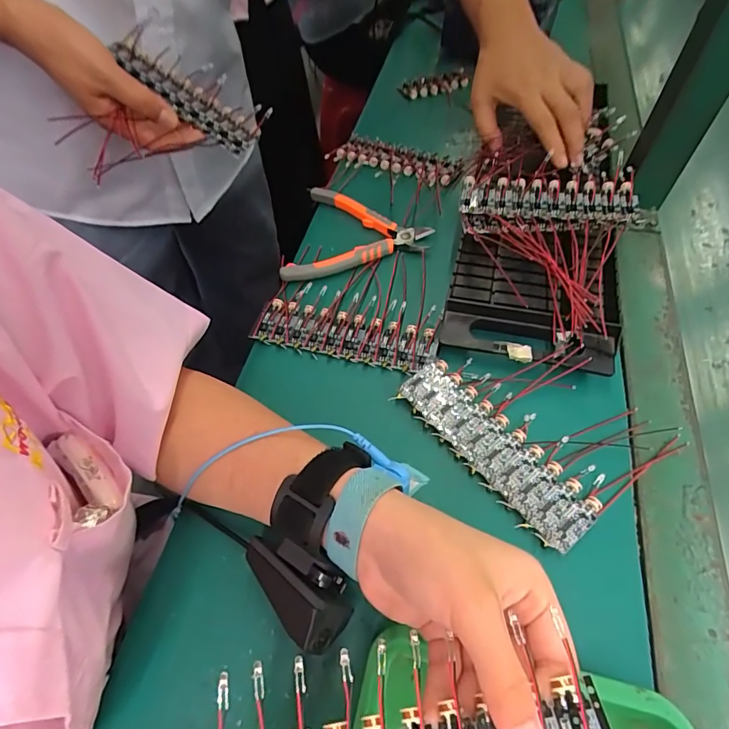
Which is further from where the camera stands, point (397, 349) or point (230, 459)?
point (397, 349)

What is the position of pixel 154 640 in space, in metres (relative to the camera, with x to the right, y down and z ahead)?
(-0.130, 0.170, 0.277)

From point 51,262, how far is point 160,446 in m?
0.123

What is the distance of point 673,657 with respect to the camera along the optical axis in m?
0.256

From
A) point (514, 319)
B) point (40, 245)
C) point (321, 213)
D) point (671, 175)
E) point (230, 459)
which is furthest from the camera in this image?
point (321, 213)

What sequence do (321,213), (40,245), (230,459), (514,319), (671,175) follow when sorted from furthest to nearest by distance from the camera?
(321,213)
(671,175)
(514,319)
(230,459)
(40,245)

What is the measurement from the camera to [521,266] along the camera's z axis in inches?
16.88

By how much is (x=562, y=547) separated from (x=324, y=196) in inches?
16.29

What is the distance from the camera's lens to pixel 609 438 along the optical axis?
1.071 feet

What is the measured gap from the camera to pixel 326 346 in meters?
0.387

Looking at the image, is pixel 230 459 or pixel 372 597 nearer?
pixel 372 597

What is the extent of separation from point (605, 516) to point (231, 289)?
79.9cm

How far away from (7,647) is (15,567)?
28 millimetres

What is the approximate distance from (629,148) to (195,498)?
1.636 ft

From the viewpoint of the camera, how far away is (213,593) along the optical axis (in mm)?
288

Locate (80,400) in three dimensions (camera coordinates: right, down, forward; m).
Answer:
(-0.153, 0.019, 0.242)

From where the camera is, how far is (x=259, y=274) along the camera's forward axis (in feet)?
3.005

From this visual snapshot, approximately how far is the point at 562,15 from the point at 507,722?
80.6 cm

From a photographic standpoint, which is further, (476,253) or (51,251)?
(476,253)

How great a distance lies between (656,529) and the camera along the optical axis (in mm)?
295

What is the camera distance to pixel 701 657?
25.5 cm

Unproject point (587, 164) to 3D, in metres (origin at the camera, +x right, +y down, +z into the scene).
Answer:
(0.219, -0.196, 0.442)

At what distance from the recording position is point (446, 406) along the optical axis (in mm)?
341
